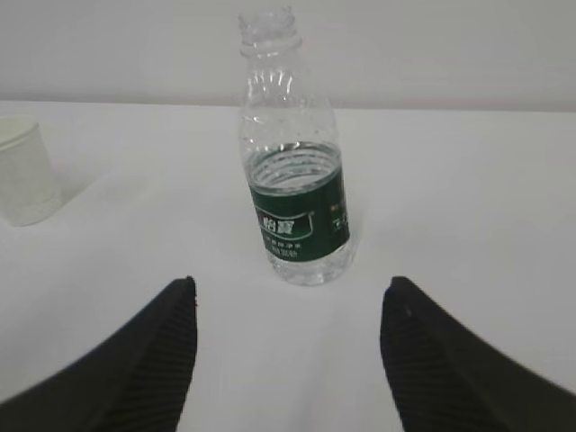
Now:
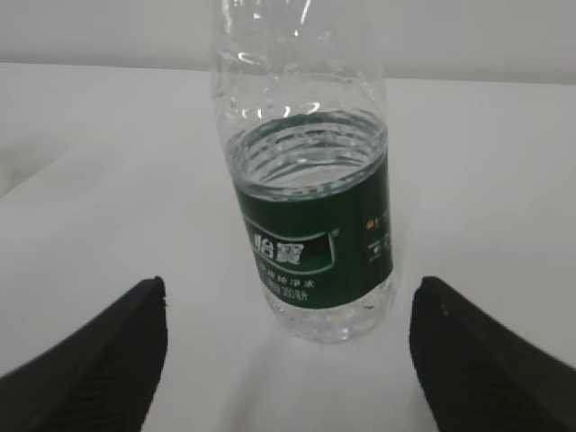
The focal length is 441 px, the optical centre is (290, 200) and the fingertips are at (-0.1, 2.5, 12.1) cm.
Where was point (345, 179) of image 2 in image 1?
[317, 182]
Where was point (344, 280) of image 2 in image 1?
[319, 242]
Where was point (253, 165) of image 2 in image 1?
[260, 176]
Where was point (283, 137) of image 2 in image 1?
[278, 158]
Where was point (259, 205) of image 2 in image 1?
[266, 199]
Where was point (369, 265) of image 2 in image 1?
[334, 234]
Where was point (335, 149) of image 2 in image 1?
[311, 165]
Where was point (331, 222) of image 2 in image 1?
[309, 207]
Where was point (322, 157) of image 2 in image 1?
[303, 170]
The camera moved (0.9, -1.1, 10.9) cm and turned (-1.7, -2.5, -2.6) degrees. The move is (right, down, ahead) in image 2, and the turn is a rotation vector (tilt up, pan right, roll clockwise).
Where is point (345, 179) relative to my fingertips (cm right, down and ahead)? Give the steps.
Same point in image 1: (317, 182)
Lens distortion: small
Without the rotation = (317, 182) rotated by (1.7, 2.5, 2.6) degrees = (338, 170)
Parallax in y = 170 - 179 = -9 px, too small to triangulate
Depth by eye ≈ 14.7 cm
Right of the camera = (x - centre x) · depth / focal length = (345 - 290) · 14.7 / 441 = 1.8 cm
Down from the camera = (y - centre y) · depth / focal length = (179 - 200) · 14.7 / 441 = -0.7 cm
Offset = (right, down, depth) - fingertips = (1.8, -0.7, 14.7) - (-0.1, 2.5, 12.1) = (1.9, -3.2, 2.6) cm
If I closed now, would that point be between the fingertips? no
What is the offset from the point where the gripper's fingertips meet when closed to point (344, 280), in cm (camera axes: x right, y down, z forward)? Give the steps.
Same point in image 1: (319, 242)
Lens distortion: small
Without the rotation = (319, 242) rotated by (1.7, 2.5, 2.6) degrees = (337, 231)
Parallax in y = 231 - 280 = -49 px
Pixels from centre = 231 - 200 = 31 px
Depth = (focal length · move down - pixels from centre · move ahead) / parallax = (441 · (-1.1) - 31 · 10.9) / (-49) = (-485.1 - 337.9) / (-49) = -823 / (-49) = 16.8 cm
Right of the camera = (x - centre x) · depth / focal length = (344 - 290) · 16.8 / 441 = 2.1 cm
Down from the camera = (y - centre y) · depth / focal length = (280 - 200) · 16.8 / 441 = 3.0 cm
Offset = (right, down, depth) - fingertips = (2.1, 3.0, 16.8) - (-0.1, 2.5, 12.1) = (2.2, 0.5, 4.7) cm
If I closed now, would that point be between the fingertips? no
